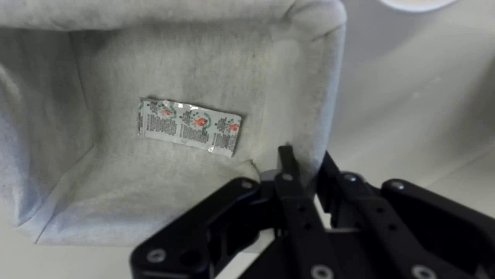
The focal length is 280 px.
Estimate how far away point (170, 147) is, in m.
0.24
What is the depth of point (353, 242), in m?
0.09
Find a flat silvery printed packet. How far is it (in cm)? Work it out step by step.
Pixel: (189, 127)
Opposite edges: (137, 114), (239, 137)
Span in the image = √((239 − 137)² + (137 − 114)²) = 105 px
Actual span ≈ 8.4 cm
Distance = focal length × actual span / span in the image = 280 × 8.4 / 105 = 22.4 cm
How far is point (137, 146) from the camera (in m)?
0.24
